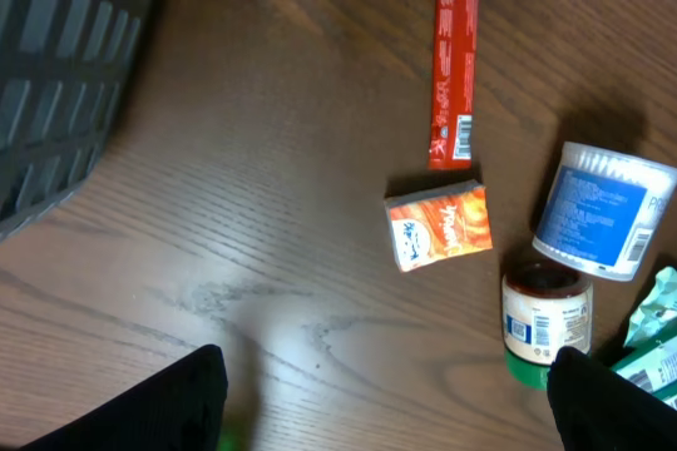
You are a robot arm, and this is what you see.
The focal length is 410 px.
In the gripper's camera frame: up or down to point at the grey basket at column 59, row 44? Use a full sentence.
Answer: To aim directly at the grey basket, the end effector must shift, in its own camera frame, up.
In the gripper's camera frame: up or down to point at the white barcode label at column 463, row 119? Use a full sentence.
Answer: To aim directly at the white barcode label at column 463, row 119, the end effector must shift, in its own camera frame, up.
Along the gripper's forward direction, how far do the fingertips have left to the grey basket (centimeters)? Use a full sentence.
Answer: In the pointing direction, the distance still to close between the jaws and the grey basket is 9.7 cm.
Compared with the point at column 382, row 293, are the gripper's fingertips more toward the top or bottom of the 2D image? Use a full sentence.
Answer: The gripper's fingertips are nearer the bottom of the 2D image than the point at column 382, row 293.
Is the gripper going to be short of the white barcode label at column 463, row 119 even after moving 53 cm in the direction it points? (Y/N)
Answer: N.
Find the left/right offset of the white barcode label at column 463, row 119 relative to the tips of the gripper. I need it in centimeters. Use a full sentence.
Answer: Lining my fingers up with the white barcode label at column 463, row 119 takes a sideways move of 5.8 cm right.
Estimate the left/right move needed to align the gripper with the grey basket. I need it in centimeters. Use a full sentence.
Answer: The side-to-side move that centers the gripper on the grey basket is 12.3 cm left.
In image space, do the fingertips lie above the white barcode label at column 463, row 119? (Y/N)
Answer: N.
